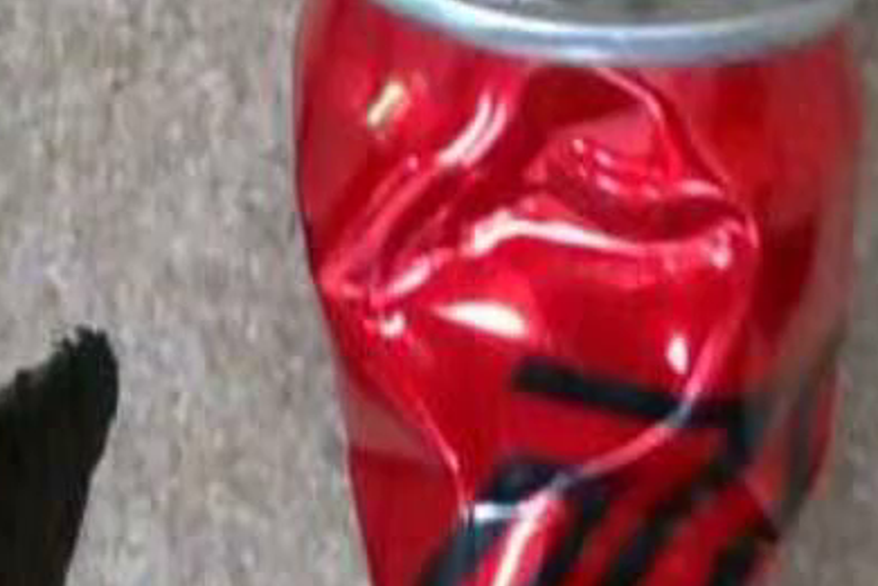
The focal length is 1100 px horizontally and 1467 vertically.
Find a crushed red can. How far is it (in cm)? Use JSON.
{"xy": [584, 111], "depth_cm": 9.0}
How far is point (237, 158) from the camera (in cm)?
15.9
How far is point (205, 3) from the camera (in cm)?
15.5
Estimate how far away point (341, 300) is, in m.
0.099
